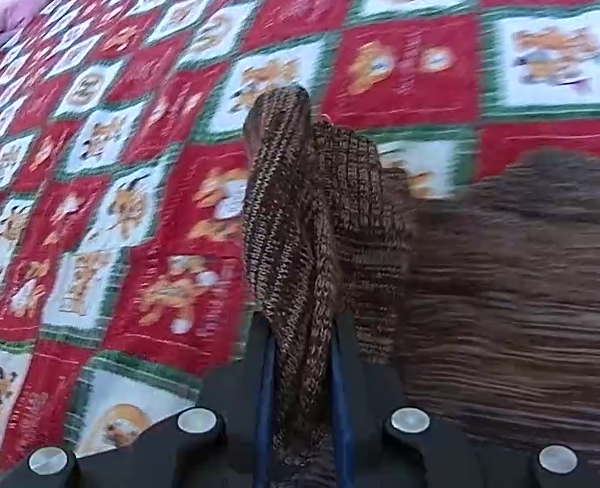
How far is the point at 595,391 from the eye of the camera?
0.143 metres

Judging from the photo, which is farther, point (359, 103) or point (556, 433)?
point (359, 103)

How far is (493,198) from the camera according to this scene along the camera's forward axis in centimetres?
19.8

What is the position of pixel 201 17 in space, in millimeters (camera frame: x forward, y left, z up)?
(460, 103, 234)

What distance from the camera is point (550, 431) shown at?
0.473 ft

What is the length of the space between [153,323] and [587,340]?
212 mm

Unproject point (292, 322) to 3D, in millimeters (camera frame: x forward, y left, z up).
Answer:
(113, 2, -18)

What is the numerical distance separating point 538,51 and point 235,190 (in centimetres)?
19.8

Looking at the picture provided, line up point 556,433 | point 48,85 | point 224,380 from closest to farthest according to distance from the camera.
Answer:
point 224,380
point 556,433
point 48,85

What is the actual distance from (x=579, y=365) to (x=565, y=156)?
96mm

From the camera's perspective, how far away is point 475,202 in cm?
20.2

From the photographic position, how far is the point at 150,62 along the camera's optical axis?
469 millimetres

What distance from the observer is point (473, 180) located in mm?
221

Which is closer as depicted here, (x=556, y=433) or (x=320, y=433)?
(x=320, y=433)

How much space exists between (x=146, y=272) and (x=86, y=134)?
234 mm

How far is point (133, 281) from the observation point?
28.4cm

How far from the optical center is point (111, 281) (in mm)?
293

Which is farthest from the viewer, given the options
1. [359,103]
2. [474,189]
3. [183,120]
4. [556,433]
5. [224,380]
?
[183,120]

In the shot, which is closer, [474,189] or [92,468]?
[92,468]

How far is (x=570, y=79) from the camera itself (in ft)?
0.726

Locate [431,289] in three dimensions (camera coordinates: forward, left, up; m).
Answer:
(0.192, -0.053, -0.019)

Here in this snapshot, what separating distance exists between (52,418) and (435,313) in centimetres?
22.2

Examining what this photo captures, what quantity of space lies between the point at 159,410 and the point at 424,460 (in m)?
0.184
